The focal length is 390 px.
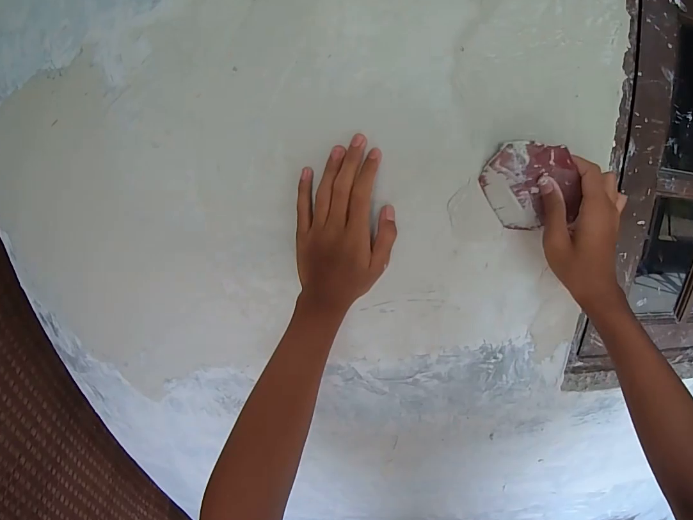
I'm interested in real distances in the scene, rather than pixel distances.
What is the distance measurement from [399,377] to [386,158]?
0.959 feet

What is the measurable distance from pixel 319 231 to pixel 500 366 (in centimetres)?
29.5

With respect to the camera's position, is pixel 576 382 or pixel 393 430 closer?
pixel 576 382

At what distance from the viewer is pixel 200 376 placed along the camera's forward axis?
0.566 meters

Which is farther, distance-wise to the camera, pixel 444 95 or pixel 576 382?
pixel 576 382

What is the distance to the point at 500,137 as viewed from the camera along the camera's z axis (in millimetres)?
340

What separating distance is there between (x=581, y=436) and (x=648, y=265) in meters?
3.575

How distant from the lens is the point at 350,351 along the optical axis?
1.621ft

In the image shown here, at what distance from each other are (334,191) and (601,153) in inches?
10.53

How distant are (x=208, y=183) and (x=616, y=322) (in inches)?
17.14

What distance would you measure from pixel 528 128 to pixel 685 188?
0.244 m

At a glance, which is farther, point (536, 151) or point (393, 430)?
point (393, 430)

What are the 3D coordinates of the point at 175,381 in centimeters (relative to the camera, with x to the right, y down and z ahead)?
(-29.3, 19.0, 58.9)

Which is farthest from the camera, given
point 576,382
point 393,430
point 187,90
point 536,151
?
point 393,430

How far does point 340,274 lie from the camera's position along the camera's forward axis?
1.270ft

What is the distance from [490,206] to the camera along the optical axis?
375 millimetres

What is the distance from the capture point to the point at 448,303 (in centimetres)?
44.3

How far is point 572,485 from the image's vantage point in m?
0.631

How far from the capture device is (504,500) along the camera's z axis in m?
0.678

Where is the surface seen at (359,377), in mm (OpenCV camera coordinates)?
(16, 159, 519)

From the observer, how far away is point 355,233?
1.234ft

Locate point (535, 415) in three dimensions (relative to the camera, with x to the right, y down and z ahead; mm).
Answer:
(282, 236, 513)

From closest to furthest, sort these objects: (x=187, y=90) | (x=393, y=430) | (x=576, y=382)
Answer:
(x=187, y=90) → (x=576, y=382) → (x=393, y=430)
